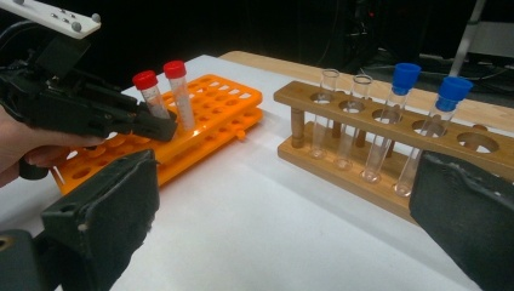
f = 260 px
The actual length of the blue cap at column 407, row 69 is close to 1 in.
